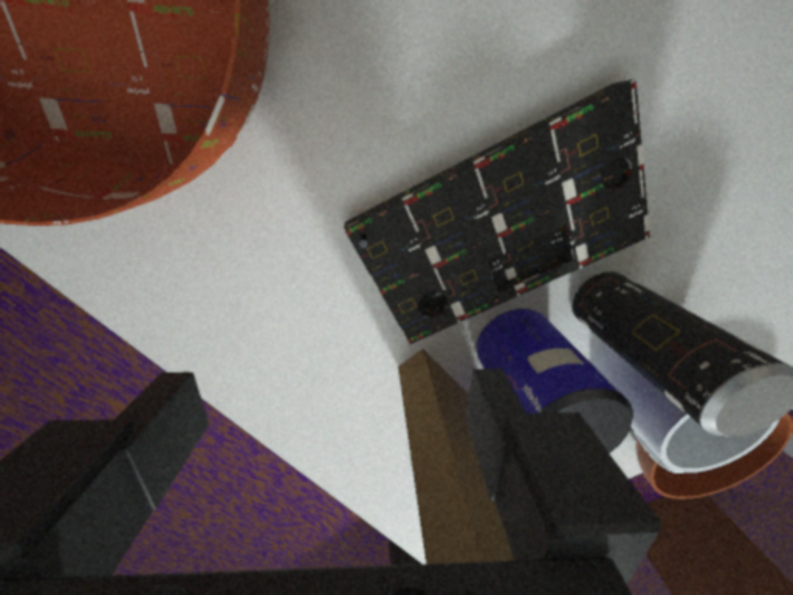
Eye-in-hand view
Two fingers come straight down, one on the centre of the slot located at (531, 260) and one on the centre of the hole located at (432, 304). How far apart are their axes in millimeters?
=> 83
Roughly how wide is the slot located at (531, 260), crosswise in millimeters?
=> 31
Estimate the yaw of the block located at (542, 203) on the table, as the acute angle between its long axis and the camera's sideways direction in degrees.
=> 26
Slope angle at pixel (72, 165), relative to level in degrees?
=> 69
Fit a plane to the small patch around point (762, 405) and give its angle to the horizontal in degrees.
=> 0
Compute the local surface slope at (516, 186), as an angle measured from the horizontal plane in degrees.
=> 0
